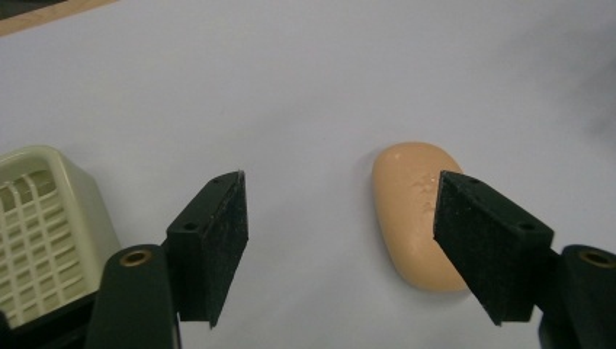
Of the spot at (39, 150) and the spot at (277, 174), the spot at (277, 174) is lower.
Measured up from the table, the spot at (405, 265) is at 15 millimeters.
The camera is 178 millimeters above the table.
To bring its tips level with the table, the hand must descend 77 millimeters.
